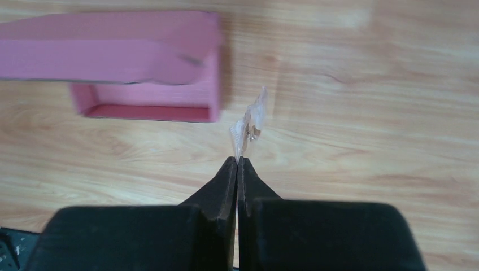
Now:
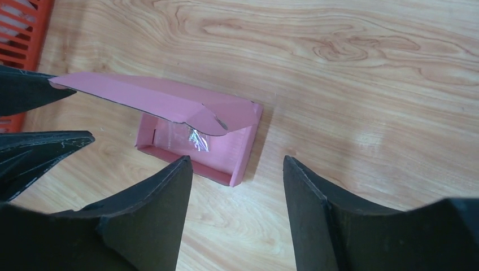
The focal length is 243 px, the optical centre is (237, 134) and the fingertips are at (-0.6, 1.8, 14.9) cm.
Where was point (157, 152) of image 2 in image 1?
[110, 111]
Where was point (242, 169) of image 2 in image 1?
[219, 96]
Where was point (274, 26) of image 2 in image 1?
out of view
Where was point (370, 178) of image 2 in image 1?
[362, 63]
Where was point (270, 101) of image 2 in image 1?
[225, 1]
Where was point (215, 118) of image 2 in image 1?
[182, 57]
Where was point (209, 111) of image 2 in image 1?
[171, 48]
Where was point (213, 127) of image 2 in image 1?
[184, 71]
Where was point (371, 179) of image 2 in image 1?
[364, 63]
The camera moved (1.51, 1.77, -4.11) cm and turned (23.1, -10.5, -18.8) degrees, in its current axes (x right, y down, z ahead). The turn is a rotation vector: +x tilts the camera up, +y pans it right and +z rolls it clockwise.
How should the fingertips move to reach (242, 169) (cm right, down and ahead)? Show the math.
In image 1: (219, 96)
Lens distortion: small
Without the rotation = (219, 96) rotated by (-23.1, 10.5, 18.8) degrees = (261, 198)
Disparity in y = 198 − 169 = 29 px
Pixels from centre = 198 − 134 = 64 px
Depth = (focal length × move down − pixels from centre × move ahead) ÷ disparity = (243 × 1.77 − 64 × (-4.11)) ÷ 29 = (430.11 − (-263.04)) ÷ 29 = 693.15 ÷ 29 = 23.9 cm
Right of the camera = (x − centre x) × depth ÷ focal length = (242 − 237) × 23.9 ÷ 243 = 0.5 cm
Down from the camera = (y − centre y) × depth ÷ focal length = (169 − 134) × 23.9 ÷ 243 = 3.4 cm
From the fingertips = (right, down, depth) − fingertips = (0.5, 3.4, 23.9) − (-0.6, 1.8, 14.9) = (1.1, 1.6, 9.0) cm
Would the fingertips close on that exact spot? no
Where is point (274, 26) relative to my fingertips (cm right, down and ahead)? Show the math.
In image 1: out of view, so can't triangulate
Depth ≈ 23.9 cm
Right of the camera = (x − centre x) × depth ÷ focal length = (274 − 237) × 23.9 ÷ 243 = 3.6 cm
Down from the camera = (y − centre y) × depth ÷ focal length = (26 − 134) × 23.9 ÷ 243 = -10.6 cm
From the fingertips = (right, down, depth) − fingertips = (3.6, -10.6, 23.9) − (-0.6, 1.8, 14.9) = (4.2, -12.4, 9.0) cm
Would the fingertips close on that exact spot? no
